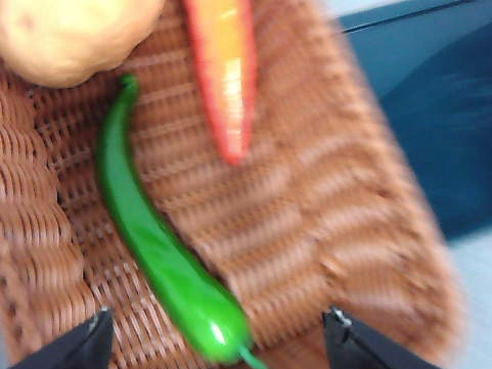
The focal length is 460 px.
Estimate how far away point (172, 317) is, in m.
0.23
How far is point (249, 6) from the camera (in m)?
0.28
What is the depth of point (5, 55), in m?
0.23
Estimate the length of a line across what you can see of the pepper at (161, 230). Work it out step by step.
Physical span ≈ 14.7 cm
Edge pixels: (107, 114), (223, 363)
Apparent span = √((223 - 107)² + (363 - 114)²) = 275 px
